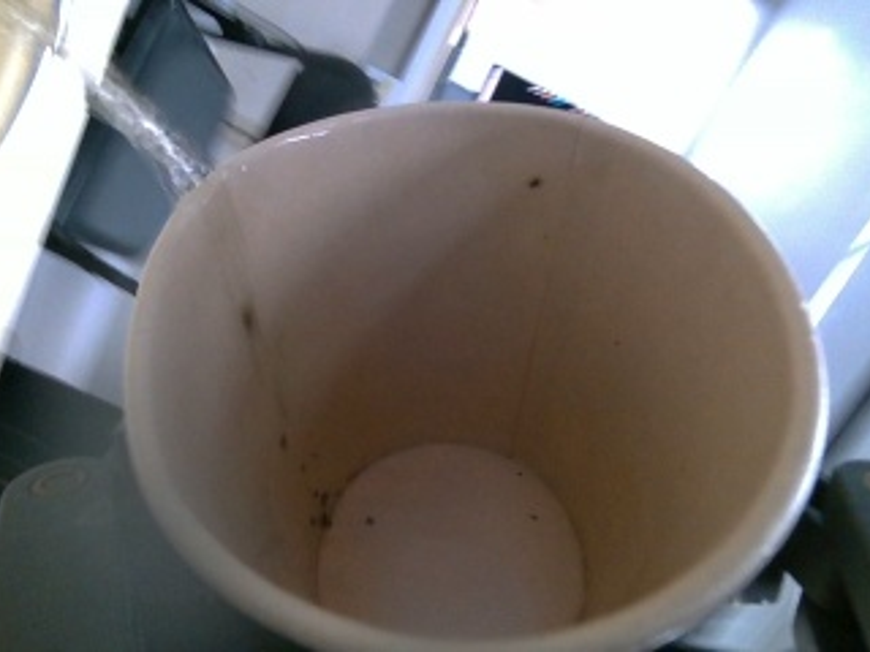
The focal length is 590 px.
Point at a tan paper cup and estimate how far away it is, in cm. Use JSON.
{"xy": [474, 392], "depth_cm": 16.2}
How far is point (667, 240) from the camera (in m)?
0.089
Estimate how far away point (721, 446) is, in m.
0.079
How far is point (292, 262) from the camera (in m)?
0.104
